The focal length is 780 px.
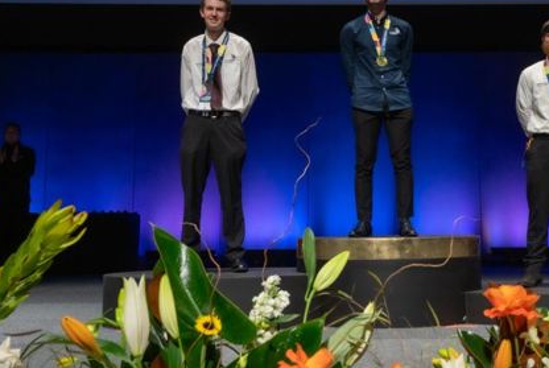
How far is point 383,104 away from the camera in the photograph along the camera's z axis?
4034 mm

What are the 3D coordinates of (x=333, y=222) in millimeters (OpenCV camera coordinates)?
(589, 378, 7766)

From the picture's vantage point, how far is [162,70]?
7.96 metres

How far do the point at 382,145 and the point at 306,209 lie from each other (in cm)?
109

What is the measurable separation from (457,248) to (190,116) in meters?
1.51

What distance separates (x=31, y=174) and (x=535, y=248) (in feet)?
15.4

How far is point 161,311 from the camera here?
21.6 inches

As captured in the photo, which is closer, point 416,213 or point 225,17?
point 225,17

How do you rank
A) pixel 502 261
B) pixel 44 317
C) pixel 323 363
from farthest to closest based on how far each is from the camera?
pixel 502 261 → pixel 44 317 → pixel 323 363

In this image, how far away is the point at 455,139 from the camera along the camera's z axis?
303 inches

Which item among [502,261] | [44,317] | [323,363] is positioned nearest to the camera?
[323,363]

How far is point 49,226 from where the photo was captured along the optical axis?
0.46 meters

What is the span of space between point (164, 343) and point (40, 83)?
7.91m

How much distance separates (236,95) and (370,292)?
1278 millimetres

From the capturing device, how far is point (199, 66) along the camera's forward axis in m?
3.96

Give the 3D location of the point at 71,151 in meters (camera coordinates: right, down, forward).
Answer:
(-1.97, -0.34, 8.02)

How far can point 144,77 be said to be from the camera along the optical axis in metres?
7.97

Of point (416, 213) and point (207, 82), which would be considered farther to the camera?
point (416, 213)

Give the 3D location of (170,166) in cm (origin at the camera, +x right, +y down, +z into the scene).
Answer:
(-101, -18, 795)

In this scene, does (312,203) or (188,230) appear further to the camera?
(312,203)

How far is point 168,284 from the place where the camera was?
1.86 feet

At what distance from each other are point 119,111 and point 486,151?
12.1ft

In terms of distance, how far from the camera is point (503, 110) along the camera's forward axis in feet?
25.2
